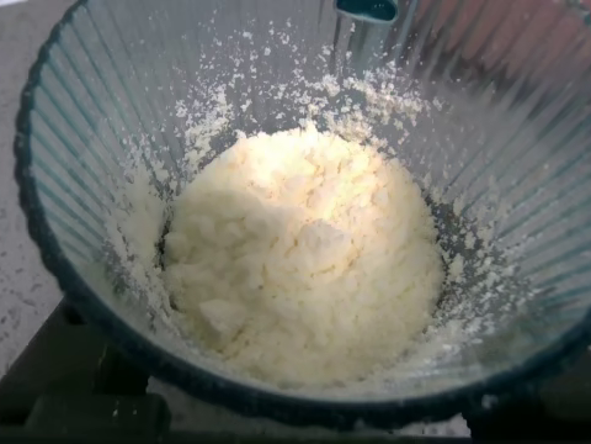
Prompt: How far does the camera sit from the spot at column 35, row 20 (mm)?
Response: Approximately 239 millimeters.

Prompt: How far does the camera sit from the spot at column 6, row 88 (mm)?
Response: Approximately 212 millimeters.

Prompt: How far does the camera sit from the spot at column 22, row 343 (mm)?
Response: Approximately 148 millimeters.

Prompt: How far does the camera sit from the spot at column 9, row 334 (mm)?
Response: Approximately 149 millimeters.

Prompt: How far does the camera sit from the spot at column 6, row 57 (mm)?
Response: Approximately 223 millimeters.

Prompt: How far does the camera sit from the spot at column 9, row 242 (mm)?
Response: Approximately 167 millimeters.

